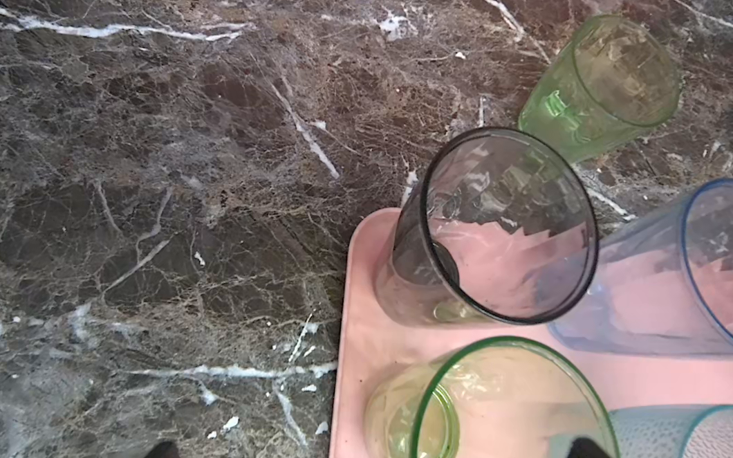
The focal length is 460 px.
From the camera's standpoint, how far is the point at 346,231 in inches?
13.15

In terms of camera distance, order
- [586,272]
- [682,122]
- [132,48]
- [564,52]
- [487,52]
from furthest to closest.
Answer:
[682,122] > [487,52] > [132,48] > [564,52] > [586,272]

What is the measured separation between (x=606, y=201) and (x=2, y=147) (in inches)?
17.56

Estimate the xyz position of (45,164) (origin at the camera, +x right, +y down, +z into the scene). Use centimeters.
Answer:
(-20.7, -4.0, 30.1)

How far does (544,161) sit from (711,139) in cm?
33.4

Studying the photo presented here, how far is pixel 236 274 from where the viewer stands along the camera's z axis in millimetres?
310

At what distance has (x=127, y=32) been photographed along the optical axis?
0.337m

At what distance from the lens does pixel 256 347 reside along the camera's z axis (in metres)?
0.301

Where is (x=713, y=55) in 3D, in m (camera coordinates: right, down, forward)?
(0.358, -0.168, 0.468)

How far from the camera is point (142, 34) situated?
13.33 inches

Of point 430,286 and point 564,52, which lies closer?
point 430,286

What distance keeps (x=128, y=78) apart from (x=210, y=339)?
0.182 meters

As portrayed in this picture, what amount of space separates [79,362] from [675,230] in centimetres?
32.6

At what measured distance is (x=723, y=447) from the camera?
0.221 meters

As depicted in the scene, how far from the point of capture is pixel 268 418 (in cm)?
29.2

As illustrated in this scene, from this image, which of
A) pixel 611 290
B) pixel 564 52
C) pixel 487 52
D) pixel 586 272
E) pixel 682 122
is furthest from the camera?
pixel 682 122

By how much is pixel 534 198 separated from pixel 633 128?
131mm

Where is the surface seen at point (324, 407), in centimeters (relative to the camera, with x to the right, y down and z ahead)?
(-2.6, 10.3, 30.1)

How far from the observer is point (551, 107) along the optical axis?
33.1cm

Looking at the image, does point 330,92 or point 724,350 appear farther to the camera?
point 330,92

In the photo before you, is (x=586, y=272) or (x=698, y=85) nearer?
(x=586, y=272)

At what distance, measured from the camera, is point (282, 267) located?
317 millimetres

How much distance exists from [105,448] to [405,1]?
1.232 feet
